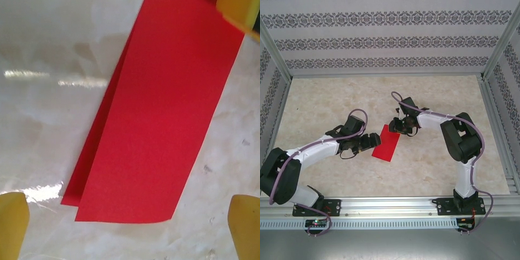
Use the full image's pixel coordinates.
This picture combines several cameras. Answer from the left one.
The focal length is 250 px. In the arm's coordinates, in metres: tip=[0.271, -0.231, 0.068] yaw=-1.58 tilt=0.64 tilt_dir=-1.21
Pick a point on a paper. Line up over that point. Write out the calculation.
Paper: at (162, 102)
Where the gripper would land: (72, 158)
Error right in the picture ≈ 0.064 m
Error up in the picture ≈ 0.027 m
Picture right, in the arm's axes = (cos(yaw), sin(yaw)) = (cos(-1.58), sin(-1.58)) = (-0.009, -1.000)
Picture up, in the arm's axes = (-sin(yaw), cos(yaw)) = (1.000, -0.009)
Move = error right × picture right + error up × picture up = 0.064 × (-0.009, -1.000) + 0.027 × (1.000, -0.009) = (0.026, -0.064) m
Goal = tip + move = (0.271, -0.231) + (0.026, -0.064) = (0.297, -0.295) m
Distance to move = √(0.026² + (-0.064)²) = 0.069 m
Lined up before the move (within 0.02 m)? 0.069 ≥ 0.02, so no
